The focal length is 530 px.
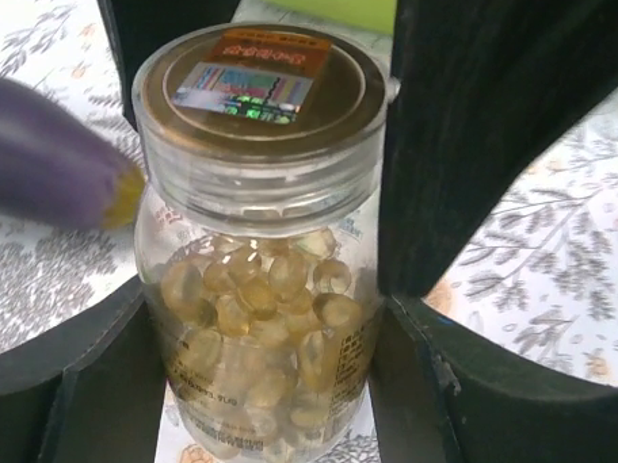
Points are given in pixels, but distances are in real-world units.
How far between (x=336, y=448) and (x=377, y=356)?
170mm

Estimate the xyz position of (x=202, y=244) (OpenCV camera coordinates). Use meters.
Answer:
(-0.017, 0.002, 0.082)

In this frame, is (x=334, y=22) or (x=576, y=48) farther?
(x=334, y=22)

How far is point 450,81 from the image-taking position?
2.51 inches

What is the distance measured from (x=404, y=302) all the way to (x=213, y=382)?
0.042 metres

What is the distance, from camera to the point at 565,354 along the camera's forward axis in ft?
0.992

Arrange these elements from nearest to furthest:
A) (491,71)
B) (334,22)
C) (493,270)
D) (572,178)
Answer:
(491,71) < (493,270) < (572,178) < (334,22)

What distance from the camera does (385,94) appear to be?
7.8cm

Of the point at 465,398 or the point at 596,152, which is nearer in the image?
the point at 465,398

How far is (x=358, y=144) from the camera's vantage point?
7.1 cm

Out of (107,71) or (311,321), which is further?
(107,71)

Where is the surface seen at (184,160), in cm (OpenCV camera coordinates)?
(-1.6, -0.9, 6.9)

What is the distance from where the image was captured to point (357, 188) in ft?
0.249

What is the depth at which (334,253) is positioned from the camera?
8.5 centimetres

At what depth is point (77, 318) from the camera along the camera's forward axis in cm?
9.9

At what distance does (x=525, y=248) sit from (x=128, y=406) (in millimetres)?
284

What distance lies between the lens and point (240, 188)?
6.9cm

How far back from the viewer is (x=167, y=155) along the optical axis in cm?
7.0

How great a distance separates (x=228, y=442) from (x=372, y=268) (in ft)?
0.180

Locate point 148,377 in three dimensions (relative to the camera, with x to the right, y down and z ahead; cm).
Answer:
(-3.5, 3.2, 11.5)

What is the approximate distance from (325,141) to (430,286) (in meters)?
0.035

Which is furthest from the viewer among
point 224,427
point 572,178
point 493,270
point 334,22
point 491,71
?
point 334,22
